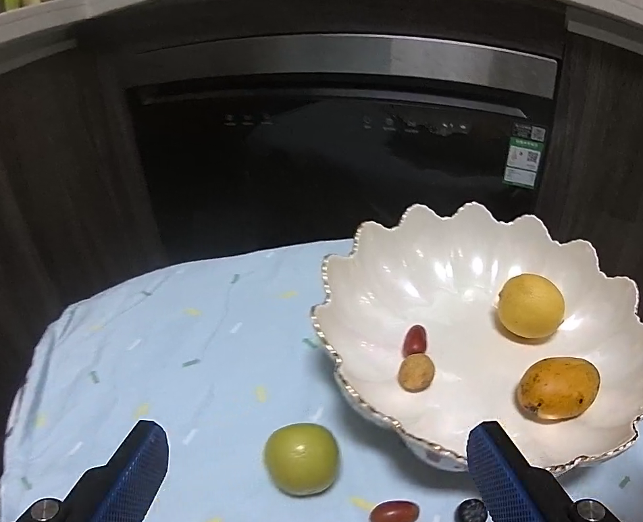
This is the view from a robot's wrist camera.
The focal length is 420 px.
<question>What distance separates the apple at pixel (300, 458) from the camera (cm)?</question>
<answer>The camera depth at the apple at pixel (300, 458) is 22.4 cm.</answer>
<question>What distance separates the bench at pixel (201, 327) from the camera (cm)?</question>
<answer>The camera depth at the bench at pixel (201, 327) is 36.9 cm.</answer>
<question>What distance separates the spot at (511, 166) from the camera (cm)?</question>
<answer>The camera depth at the spot at (511, 166) is 48.6 cm.</answer>
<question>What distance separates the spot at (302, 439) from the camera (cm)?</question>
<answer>The camera depth at the spot at (302, 439) is 23.1 cm.</answer>
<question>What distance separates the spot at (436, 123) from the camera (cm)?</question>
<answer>The camera depth at the spot at (436, 123) is 48.7 cm.</answer>
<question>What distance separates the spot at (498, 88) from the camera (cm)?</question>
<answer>The camera depth at the spot at (498, 88) is 43.9 cm.</answer>
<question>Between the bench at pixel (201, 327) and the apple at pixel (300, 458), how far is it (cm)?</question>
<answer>The bench at pixel (201, 327) lies at a distance from the apple at pixel (300, 458) of about 18.4 cm.</answer>
